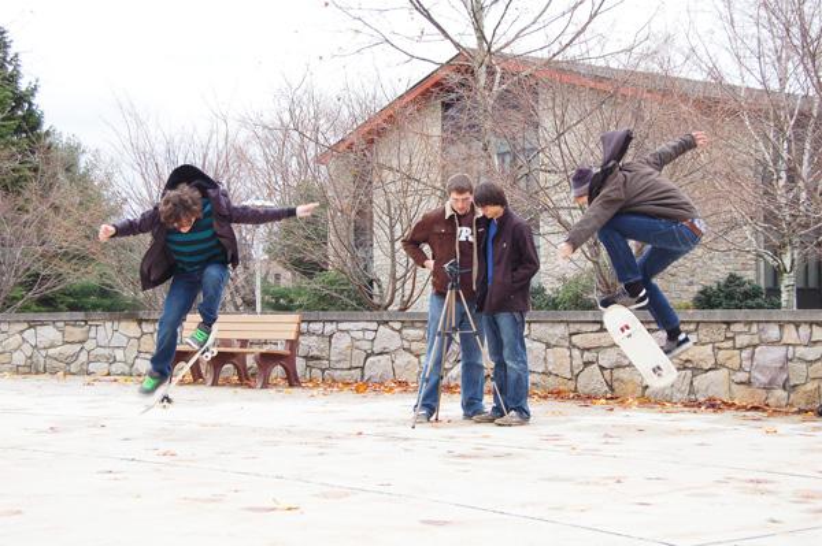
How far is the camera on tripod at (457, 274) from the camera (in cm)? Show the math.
Edges: (444, 272), (471, 272)
True span ≈ 23.6 cm
Span in the image = 471 − 444 = 27 px
Focal length ≈ 1160 px
Distance = focal length × true span / span in the image = 1160 × 23.6 / 27 = 1013.9 cm
